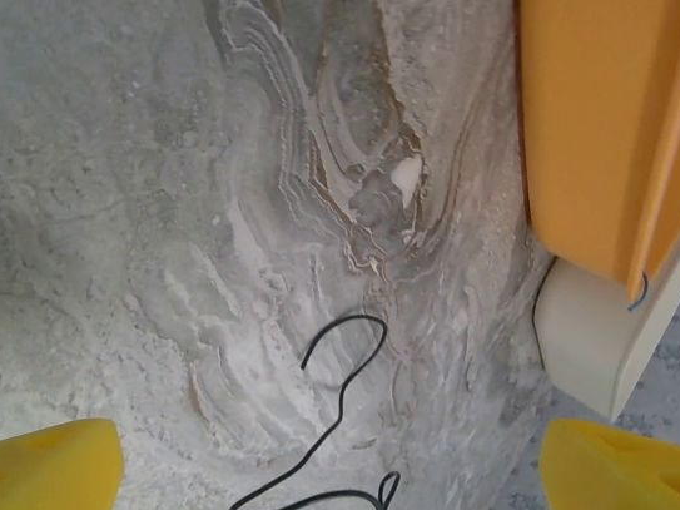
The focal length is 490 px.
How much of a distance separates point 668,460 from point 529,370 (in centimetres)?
44.2

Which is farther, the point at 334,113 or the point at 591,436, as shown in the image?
the point at 334,113

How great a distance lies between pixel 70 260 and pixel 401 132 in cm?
12.0

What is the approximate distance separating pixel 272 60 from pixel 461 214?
143 mm

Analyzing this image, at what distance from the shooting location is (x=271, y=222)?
14.8 cm

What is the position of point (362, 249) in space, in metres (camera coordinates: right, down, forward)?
(0.009, -0.002, 0.190)

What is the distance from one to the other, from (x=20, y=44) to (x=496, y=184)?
0.22 m

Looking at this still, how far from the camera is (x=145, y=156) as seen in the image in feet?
0.36

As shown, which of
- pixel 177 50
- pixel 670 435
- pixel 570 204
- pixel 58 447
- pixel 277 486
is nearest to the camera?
pixel 58 447

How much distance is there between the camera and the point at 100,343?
119 mm

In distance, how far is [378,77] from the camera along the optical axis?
0.16 m

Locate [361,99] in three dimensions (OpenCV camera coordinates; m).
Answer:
(0.007, -0.049, 0.157)

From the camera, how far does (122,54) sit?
98 millimetres

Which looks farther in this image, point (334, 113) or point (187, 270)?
point (334, 113)

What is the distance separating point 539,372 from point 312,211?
45.1 centimetres

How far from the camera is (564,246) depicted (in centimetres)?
28.9

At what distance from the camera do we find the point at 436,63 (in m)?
0.18

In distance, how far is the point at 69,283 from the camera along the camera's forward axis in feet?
0.35

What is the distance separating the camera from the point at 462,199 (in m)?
0.24

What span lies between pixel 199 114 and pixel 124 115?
0.02 metres

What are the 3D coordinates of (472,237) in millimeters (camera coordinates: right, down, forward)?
(70, -9, 263)

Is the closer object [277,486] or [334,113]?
[334,113]

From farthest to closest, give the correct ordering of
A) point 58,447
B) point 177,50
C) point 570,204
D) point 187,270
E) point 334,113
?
point 570,204, point 334,113, point 187,270, point 177,50, point 58,447
